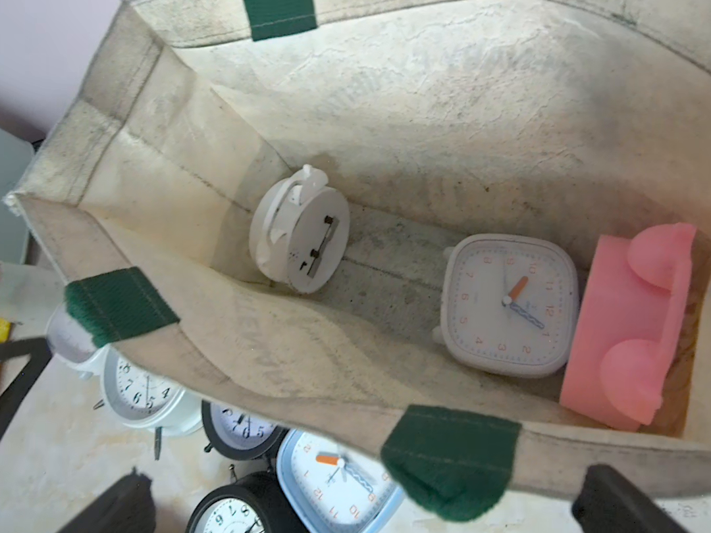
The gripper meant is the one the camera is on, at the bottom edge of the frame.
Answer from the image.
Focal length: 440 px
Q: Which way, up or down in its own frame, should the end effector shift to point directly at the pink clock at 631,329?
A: In the end effector's frame, the vertical direction toward the pink clock at 631,329 is down.
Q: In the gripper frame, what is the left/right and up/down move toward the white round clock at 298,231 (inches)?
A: The in-plane displacement from the gripper axis to the white round clock at 298,231 amounts to 2.3 inches to the left and 2.4 inches down.
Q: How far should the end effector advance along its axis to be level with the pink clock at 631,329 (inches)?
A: 4.8 inches.
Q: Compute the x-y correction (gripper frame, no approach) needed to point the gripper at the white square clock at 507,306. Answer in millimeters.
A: You'd move 98 millimeters to the right and 91 millimeters down.
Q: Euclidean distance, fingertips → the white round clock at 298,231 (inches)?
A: roughly 10.7 inches
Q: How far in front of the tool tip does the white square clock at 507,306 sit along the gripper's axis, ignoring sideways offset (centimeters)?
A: 20.4 centimeters along the approach axis.
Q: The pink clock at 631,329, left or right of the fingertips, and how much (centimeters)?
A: It's 13.2 centimeters to the right.
